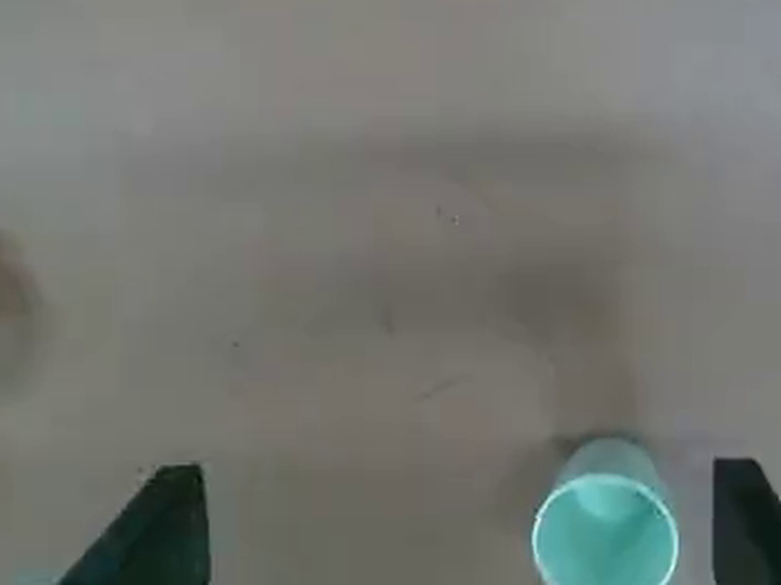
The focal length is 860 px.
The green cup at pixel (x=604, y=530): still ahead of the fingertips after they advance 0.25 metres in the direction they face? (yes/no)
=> yes
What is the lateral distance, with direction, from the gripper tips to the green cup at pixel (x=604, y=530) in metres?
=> 0.061 metres right
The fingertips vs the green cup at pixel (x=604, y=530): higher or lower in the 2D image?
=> higher
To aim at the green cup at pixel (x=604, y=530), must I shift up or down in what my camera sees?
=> down
